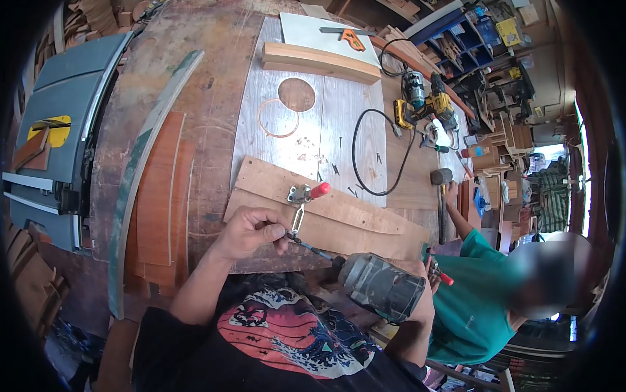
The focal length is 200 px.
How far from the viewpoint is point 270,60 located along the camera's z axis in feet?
1.474

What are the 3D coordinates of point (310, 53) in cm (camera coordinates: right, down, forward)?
(-0.6, -40.0, 47.3)

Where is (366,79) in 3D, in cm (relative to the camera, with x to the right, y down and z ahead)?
(18.4, -39.9, 60.2)

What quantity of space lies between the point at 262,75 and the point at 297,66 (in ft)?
0.340

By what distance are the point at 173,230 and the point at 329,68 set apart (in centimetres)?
60.2

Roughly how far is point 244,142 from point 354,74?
414 mm

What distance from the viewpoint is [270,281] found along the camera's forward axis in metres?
0.509

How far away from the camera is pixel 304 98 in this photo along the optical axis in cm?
53.7

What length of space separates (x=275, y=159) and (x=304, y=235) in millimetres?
201

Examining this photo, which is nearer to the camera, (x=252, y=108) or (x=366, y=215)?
(x=252, y=108)

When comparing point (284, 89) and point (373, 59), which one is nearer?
point (284, 89)

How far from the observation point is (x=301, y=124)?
52.8 cm

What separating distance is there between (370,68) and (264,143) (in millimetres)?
439

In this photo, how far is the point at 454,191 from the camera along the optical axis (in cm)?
84.7

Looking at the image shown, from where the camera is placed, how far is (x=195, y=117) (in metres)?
0.412

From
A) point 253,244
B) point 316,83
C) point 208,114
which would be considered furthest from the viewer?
point 316,83

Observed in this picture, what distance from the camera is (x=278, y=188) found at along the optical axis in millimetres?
456

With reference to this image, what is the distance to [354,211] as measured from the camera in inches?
21.47

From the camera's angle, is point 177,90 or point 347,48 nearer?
point 177,90

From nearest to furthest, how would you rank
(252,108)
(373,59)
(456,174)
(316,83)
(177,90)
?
(177,90)
(252,108)
(316,83)
(373,59)
(456,174)

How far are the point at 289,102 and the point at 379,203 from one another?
0.415 metres

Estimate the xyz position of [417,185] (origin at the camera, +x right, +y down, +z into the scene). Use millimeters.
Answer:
(417, -42, 736)

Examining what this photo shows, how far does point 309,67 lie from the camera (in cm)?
50.9
